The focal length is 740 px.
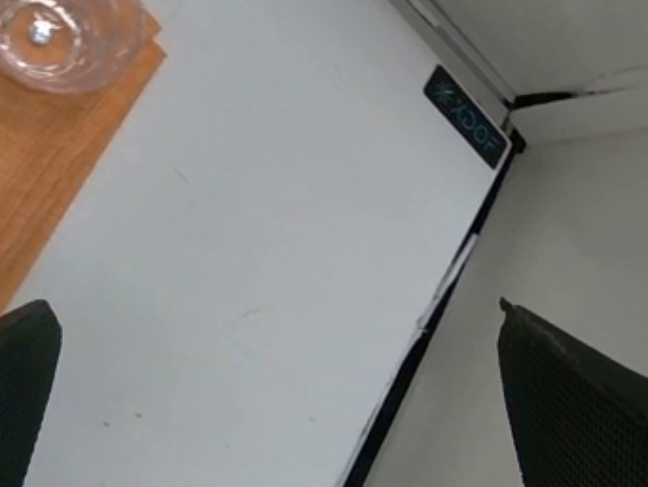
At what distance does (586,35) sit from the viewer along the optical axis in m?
0.608

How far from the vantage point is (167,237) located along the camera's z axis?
0.507m

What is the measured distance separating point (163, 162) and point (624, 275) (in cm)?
36.0

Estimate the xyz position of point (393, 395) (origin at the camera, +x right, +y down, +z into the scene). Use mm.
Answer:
(61, 135, 667)

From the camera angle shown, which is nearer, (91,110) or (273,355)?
(91,110)

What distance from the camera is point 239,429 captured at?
0.540m

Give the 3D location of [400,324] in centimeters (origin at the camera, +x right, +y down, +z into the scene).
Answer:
(6.4, 6.8, 62.6)

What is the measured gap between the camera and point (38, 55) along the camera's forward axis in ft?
1.471

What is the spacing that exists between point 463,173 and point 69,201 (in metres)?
0.350

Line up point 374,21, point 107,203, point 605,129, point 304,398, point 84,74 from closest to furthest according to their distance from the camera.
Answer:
point 84,74 → point 107,203 → point 304,398 → point 374,21 → point 605,129

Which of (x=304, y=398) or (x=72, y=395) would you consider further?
(x=304, y=398)

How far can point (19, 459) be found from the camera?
13.0 cm

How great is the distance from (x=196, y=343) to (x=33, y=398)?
38.8cm

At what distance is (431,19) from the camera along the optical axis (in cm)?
65.2

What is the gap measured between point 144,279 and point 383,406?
0.260 metres

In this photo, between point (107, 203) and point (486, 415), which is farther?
point (486, 415)

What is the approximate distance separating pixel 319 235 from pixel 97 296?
179 mm

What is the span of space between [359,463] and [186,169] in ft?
0.993

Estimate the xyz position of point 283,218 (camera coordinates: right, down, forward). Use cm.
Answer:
(-3.1, -1.9, 55.9)

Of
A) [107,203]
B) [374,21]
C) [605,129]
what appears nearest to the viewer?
[107,203]

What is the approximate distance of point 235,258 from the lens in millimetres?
537

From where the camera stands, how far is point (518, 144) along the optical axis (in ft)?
2.440

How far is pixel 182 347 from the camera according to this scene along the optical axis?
1.687 ft
